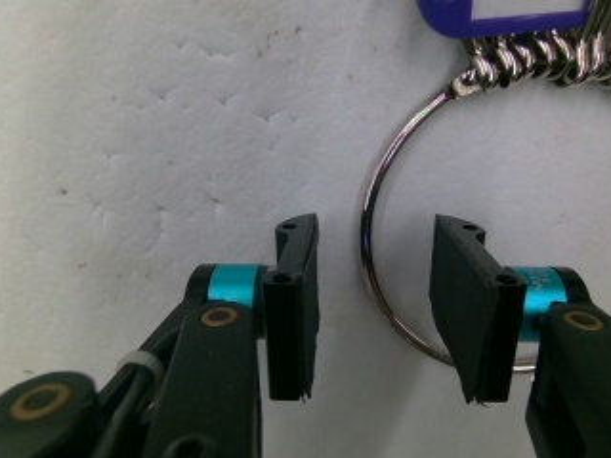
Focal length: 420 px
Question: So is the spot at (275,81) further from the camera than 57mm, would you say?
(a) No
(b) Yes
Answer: b

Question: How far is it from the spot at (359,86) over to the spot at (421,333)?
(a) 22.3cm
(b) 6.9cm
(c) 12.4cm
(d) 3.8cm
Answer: b

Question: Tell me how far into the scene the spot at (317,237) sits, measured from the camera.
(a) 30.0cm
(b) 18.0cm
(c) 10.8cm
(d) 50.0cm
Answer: c

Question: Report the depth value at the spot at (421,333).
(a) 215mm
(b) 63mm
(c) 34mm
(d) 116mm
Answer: d

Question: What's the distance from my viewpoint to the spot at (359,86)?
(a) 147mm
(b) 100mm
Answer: b

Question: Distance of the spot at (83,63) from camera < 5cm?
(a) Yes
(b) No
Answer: b

